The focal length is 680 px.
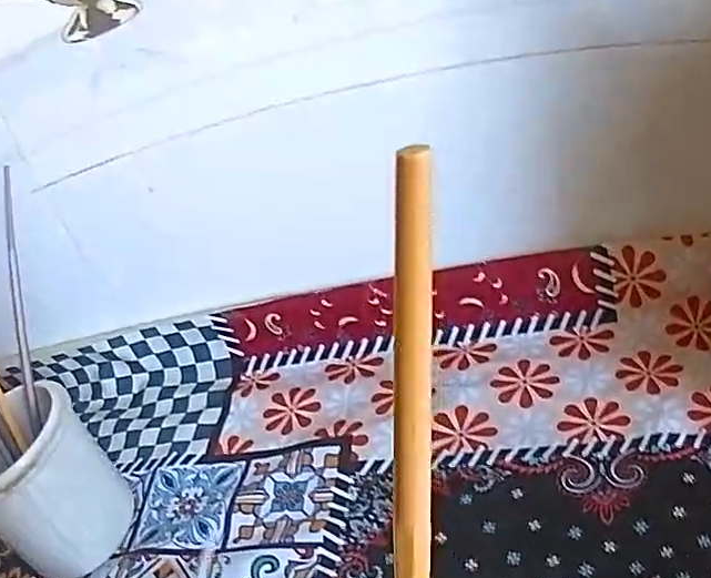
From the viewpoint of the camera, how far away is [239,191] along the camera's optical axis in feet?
1.384

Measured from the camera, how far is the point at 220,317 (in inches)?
18.26

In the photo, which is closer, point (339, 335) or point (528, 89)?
point (528, 89)

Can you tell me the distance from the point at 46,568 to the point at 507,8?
1.330ft

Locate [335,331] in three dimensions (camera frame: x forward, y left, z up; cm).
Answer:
(45.6, 1.3, -2.8)

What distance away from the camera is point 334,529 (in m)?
0.339

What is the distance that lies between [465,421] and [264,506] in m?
0.124

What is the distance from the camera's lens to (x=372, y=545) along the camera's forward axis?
32.6 cm

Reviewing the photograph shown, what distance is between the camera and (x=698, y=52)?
0.319 m

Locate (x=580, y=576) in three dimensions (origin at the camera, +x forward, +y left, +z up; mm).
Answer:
(276, -102, -126)

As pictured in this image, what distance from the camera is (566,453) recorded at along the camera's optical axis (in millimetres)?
338

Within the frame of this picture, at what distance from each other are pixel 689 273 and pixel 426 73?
0.630 ft

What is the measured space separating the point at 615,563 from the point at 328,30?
304 mm

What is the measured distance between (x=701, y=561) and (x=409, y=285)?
0.251m

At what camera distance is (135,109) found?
1.300 ft

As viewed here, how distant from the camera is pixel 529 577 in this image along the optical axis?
28.3cm

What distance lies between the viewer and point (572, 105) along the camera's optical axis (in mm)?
354

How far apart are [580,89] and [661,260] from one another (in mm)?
115

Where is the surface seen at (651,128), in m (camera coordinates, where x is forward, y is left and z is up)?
(0.350, -0.160, 0.097)

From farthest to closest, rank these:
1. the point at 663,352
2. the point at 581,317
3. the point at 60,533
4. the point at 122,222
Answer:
the point at 122,222
the point at 581,317
the point at 663,352
the point at 60,533

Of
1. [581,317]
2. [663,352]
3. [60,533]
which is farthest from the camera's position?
[581,317]

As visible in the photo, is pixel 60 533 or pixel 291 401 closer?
pixel 60 533
